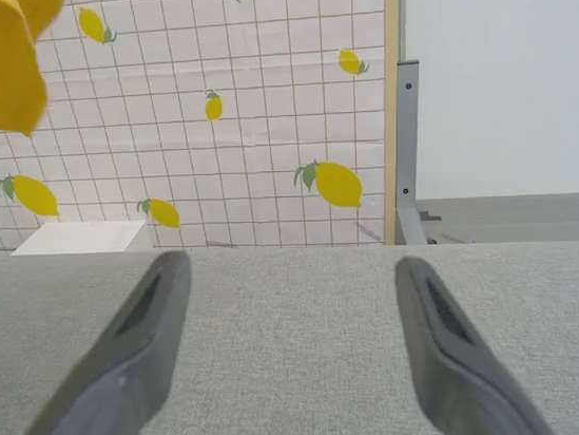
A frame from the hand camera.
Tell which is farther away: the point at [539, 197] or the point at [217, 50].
point at [539, 197]
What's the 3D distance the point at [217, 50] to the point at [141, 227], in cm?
36.4
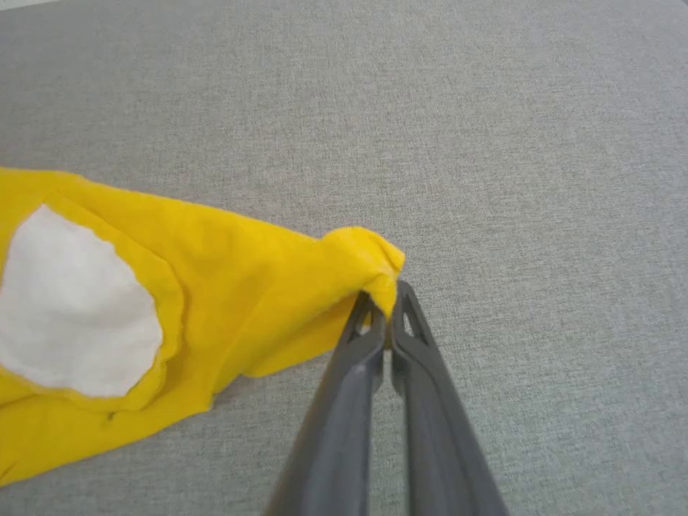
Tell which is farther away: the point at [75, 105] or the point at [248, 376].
point at [75, 105]
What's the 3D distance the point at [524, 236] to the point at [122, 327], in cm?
17.0
